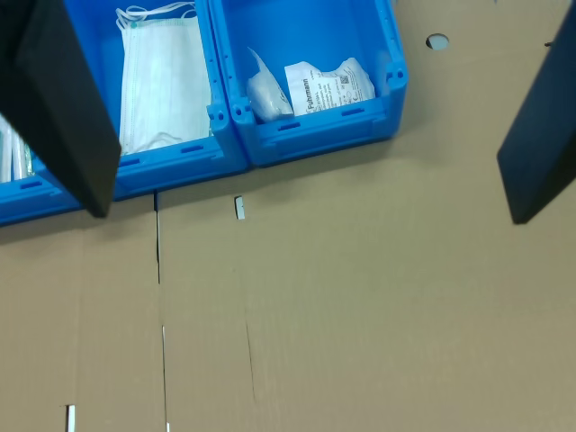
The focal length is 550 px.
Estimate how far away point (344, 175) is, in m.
0.541
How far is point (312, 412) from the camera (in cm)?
43.5
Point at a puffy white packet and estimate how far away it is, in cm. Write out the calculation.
Pixel: (317, 90)
Edges: (290, 91), (367, 74)
Size in the image = sqrt((367 - 290)**2 + (91 - 74)**2) = 79 px
Real size ~ 7.8 cm
Depth = focal length * real size / size in the image = 550 * 7.8 / 79 = 54.3 cm
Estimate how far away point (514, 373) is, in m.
0.428
